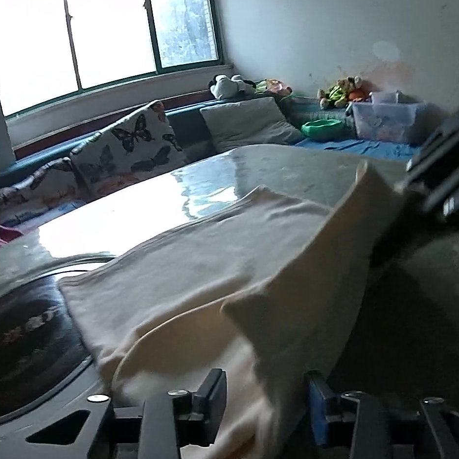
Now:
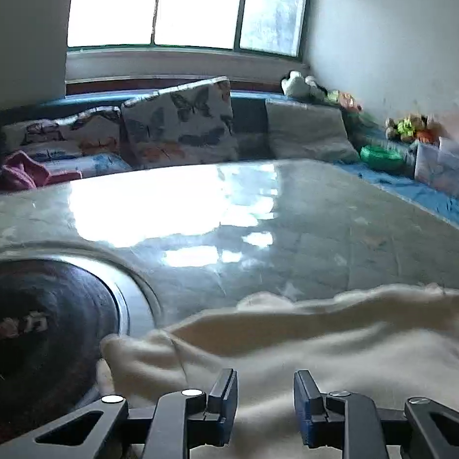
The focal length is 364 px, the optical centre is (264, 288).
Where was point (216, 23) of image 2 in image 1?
[133, 51]
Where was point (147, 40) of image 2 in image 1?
[75, 87]
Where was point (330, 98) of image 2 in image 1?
[259, 88]
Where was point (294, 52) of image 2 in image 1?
[214, 56]
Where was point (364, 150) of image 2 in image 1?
[304, 126]
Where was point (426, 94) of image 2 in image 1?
[346, 57]
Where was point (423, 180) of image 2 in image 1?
[366, 137]
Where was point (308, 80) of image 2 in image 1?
[234, 78]
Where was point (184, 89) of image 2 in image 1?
[122, 122]
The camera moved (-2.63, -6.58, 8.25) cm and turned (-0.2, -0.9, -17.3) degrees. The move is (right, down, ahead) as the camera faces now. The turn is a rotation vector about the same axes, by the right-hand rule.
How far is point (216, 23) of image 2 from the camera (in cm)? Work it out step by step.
Same point in image 1: (133, 51)
Lens distortion: too large to triangulate
Depth by eye: about 229.2 cm
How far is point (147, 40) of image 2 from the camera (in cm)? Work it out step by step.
Same point in image 1: (75, 87)
Lens distortion: too large to triangulate
Depth by eye: about 211.9 cm
